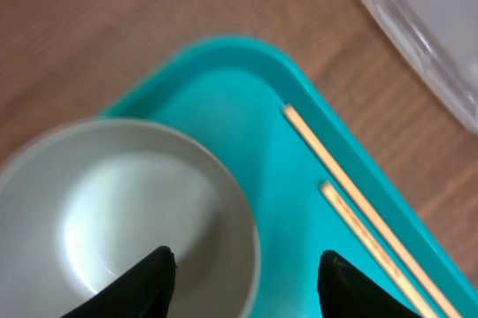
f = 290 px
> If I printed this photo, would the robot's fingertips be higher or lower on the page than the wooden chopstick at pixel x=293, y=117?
lower
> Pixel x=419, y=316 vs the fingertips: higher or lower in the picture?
lower
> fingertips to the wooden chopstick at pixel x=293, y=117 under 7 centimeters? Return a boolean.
false
